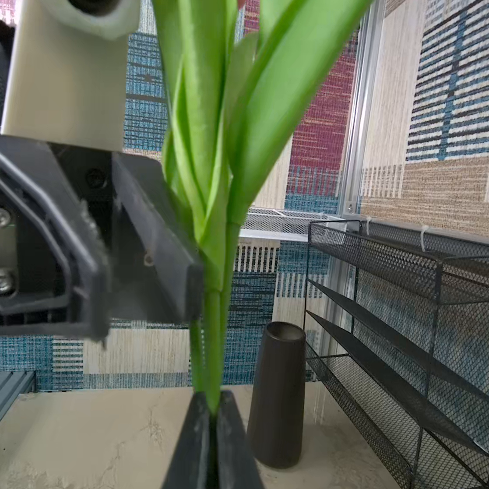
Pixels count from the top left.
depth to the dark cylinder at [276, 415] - 19.1 in
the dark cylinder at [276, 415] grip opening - 3.4 in
